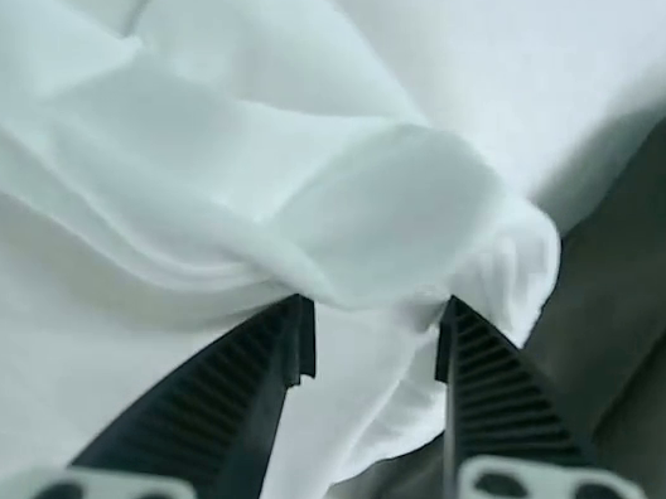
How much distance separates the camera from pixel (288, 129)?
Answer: 13.5 cm.
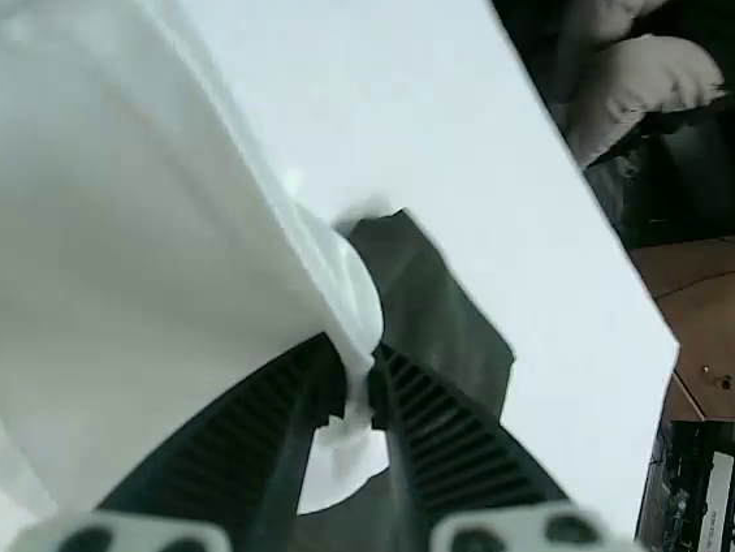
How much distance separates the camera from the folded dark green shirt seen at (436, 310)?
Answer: 31.7 cm.
